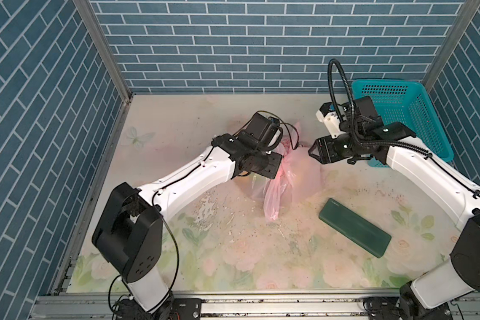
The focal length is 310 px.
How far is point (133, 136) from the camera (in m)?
1.110
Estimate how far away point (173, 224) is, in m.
0.904
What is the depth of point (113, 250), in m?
0.465
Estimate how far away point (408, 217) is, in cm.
91.9
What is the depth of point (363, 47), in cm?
111.3
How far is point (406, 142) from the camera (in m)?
0.582
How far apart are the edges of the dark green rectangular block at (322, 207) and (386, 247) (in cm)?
19.8
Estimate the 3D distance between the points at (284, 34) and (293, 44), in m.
0.046
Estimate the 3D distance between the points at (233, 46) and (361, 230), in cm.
73.1
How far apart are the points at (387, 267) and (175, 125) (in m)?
0.822
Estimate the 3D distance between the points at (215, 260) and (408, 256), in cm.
52.6
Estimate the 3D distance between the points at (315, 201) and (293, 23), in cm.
58.0
